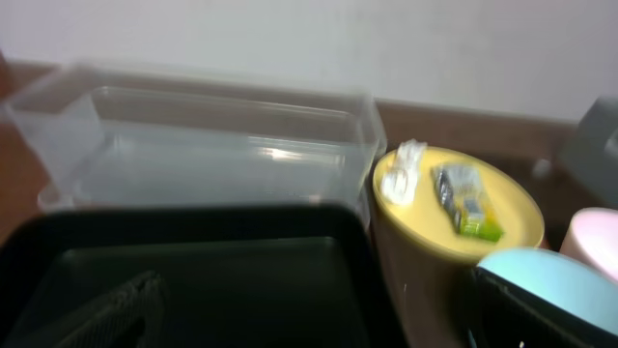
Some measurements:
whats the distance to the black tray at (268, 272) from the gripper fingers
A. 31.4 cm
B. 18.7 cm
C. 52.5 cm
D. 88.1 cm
B
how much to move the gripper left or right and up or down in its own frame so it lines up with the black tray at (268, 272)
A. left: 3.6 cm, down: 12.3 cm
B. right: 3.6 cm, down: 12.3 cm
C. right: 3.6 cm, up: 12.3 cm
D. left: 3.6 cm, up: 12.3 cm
A
